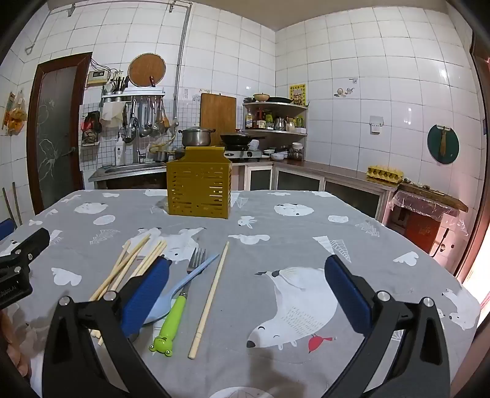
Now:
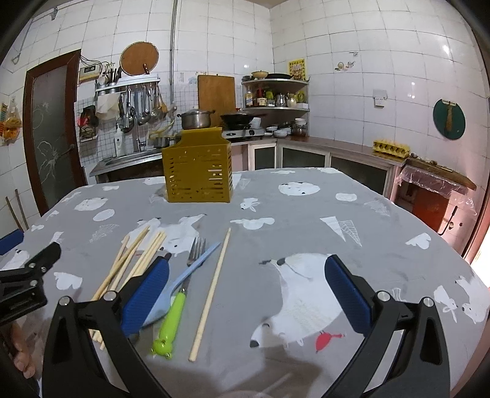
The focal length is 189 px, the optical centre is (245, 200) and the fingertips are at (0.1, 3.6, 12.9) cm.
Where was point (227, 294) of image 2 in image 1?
[225, 299]
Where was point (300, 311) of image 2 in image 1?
[293, 317]
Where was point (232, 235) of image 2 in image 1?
[230, 248]
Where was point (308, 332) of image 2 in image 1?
[301, 335]
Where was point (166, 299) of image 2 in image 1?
[166, 300]
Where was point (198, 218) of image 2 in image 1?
[198, 230]
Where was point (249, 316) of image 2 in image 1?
[246, 320]
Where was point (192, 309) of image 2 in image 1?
[192, 312]
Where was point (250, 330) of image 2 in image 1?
[247, 332]
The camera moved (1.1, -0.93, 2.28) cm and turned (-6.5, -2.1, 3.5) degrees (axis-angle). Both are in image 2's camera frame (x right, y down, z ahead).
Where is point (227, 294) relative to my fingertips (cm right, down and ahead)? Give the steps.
Same point in image 1: (225, 299)
Lens distortion: too large to triangulate
Estimated depth ~ 19.3 cm
Right of the camera ~ -2.1 cm
Down from the camera ~ 10.5 cm
From the fingertips = (right, down, depth) - fingertips = (-2.1, 10.5, 19.3) - (0.1, 3.6, 12.9) = (-2.2, 6.9, 6.4) cm
Would the fingertips close on that exact spot? no
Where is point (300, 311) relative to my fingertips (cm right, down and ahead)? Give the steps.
Same point in image 1: (293, 317)
Lens distortion: too large to triangulate
Estimated depth ~ 16.6 cm
Right of the camera ~ 5.7 cm
Down from the camera ~ 11.5 cm
From the fingertips = (right, down, depth) - fingertips = (5.7, 11.5, 16.6) - (0.1, 3.6, 12.9) = (5.6, 7.9, 3.7) cm
Would the fingertips close on that exact spot? no
